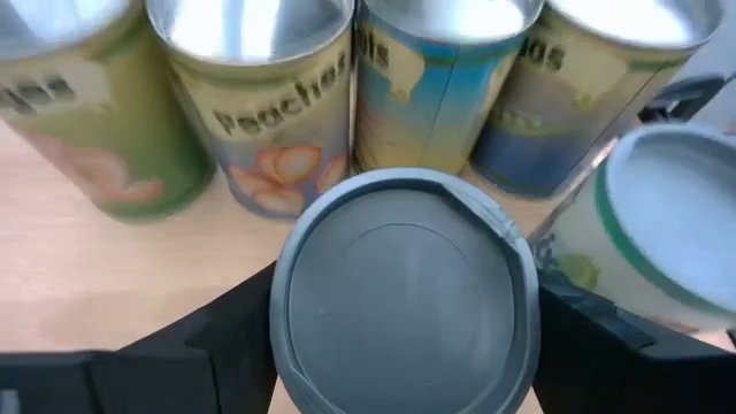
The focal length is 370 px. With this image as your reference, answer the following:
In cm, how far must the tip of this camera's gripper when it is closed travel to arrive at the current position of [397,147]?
7.8

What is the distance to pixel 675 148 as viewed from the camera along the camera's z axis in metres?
0.119

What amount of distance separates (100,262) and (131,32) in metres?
0.114

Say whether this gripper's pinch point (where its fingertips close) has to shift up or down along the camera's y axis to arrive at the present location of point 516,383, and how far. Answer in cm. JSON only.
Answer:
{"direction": "down", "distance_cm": 1.9}

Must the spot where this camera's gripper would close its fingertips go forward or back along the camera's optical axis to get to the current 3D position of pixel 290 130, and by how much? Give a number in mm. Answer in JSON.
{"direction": "forward", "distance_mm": 24}

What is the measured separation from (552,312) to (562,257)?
0.062 meters

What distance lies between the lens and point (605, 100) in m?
0.147

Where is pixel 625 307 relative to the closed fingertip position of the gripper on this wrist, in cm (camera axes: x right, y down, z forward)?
(7.3, 1.3, 0.9)

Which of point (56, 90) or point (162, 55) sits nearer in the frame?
point (56, 90)

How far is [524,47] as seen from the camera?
149 mm

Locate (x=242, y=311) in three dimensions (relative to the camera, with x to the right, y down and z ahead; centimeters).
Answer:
(-2.4, 2.0, 7.3)

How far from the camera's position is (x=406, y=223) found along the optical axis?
88 millimetres

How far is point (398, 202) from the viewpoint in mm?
88

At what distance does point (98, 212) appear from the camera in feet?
0.630

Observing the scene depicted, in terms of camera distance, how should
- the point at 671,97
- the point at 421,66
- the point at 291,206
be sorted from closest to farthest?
the point at 421,66, the point at 291,206, the point at 671,97

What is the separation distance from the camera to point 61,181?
0.200 m

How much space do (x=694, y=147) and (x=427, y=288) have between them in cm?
10.3

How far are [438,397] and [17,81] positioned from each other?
0.147 m

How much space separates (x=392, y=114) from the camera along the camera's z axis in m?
0.154

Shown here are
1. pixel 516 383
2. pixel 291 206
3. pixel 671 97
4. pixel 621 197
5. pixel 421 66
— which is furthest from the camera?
pixel 671 97

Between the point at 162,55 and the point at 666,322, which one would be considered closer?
the point at 666,322

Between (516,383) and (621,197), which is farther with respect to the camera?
(621,197)

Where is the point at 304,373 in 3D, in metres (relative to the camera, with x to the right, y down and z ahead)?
(-0.013, 0.035, 0.079)

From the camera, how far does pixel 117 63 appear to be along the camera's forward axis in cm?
12.1

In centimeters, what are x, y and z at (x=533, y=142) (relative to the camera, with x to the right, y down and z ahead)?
(7.9, -3.2, 17.5)

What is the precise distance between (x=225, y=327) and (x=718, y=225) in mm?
138

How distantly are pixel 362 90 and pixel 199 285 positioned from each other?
11.7cm
